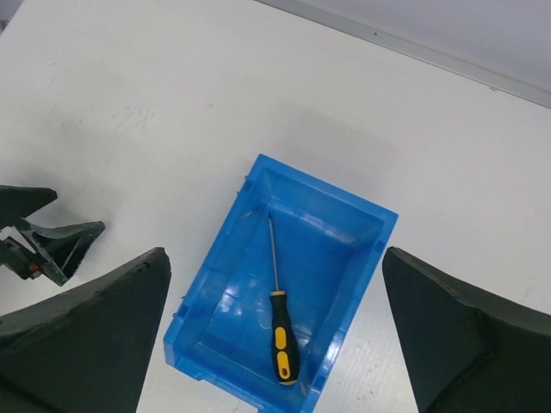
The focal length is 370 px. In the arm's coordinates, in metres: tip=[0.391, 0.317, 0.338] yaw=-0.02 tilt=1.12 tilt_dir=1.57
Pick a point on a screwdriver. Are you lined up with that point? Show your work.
Screwdriver: pixel (286, 354)
Going straight down, the gripper lands at: (290, 286)
Error right in the image: about -0.006 m
Error up in the image: about -0.076 m
Image right, in the arm's axes = (cos(yaw), sin(yaw)) = (cos(-0.02), sin(-0.02)) = (1.000, -0.020)
Image up, in the arm's axes = (-sin(yaw), cos(yaw)) = (0.020, 1.000)
Move = error right * image right + error up * image up = -0.006 * (1.000, -0.020) + (-0.076) * (0.020, 1.000) = (-0.008, -0.076) m
Goal = tip + move = (0.391, 0.317) + (-0.008, -0.076) = (0.383, 0.241) m
Length of the move = sqrt((-0.008)^2 + (-0.076)^2) = 0.076 m
Lined up (within 0.02 m)? 0.076 >= 0.02, so no
